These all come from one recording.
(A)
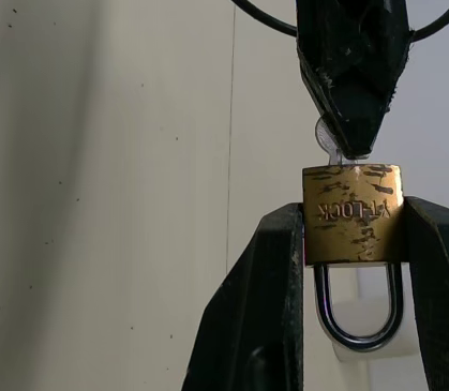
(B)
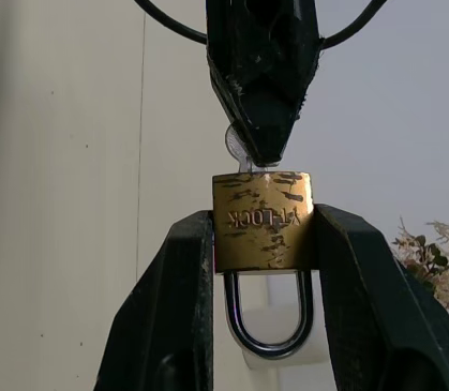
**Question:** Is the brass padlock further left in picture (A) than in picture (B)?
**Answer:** No

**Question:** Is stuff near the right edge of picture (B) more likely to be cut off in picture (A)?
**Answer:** Yes

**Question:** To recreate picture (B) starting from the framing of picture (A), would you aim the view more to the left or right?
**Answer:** Right

